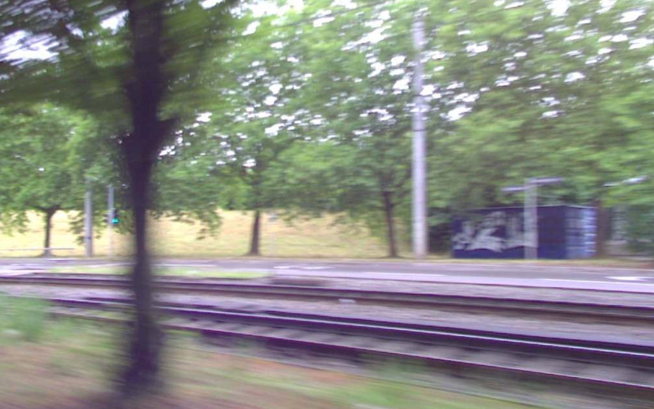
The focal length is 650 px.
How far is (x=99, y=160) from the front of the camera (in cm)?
3779

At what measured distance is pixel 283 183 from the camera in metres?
32.9

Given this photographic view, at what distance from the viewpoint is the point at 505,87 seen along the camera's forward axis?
26060 millimetres

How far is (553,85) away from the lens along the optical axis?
26.5 m

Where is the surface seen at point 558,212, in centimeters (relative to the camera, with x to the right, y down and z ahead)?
(1087, 38, 3196)

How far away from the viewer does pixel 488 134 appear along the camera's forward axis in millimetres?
23824

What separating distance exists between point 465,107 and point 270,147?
12.5m

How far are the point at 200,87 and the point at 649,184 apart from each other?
2144 centimetres

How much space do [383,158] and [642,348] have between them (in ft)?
72.6

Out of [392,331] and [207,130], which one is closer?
[392,331]

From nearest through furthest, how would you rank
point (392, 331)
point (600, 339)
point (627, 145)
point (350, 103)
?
point (600, 339) → point (392, 331) → point (627, 145) → point (350, 103)

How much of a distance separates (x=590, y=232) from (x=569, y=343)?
89.8ft

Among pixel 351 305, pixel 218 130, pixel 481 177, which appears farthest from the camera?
pixel 218 130

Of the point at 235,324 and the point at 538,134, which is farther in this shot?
the point at 538,134

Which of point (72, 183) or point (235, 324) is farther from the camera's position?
point (72, 183)

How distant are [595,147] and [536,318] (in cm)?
1487

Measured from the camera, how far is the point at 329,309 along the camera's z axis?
1240cm

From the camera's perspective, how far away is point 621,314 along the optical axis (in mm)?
11912

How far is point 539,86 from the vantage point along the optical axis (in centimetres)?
2701

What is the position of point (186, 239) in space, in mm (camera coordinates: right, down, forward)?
(-13174, 3194, 59811)

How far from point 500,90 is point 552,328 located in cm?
1745

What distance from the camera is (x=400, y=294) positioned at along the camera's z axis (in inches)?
586

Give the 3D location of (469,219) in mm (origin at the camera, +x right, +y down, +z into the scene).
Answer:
(7361, 796, 34891)
